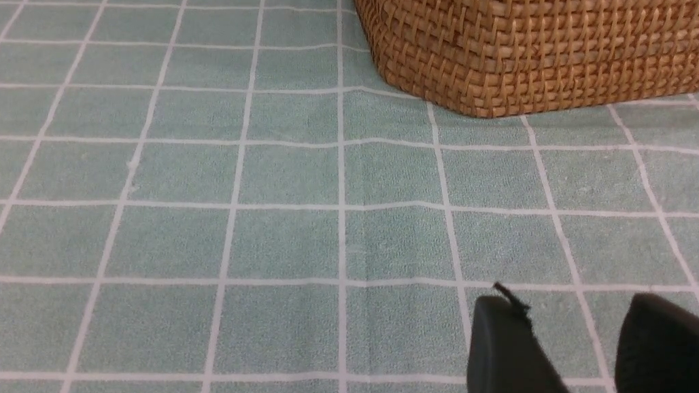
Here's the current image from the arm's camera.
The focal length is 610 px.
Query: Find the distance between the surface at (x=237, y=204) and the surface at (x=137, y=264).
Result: 50 mm
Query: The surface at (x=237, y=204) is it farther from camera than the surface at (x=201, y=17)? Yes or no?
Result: no
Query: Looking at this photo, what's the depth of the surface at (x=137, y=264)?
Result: 246 mm
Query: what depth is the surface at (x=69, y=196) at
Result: 270 mm
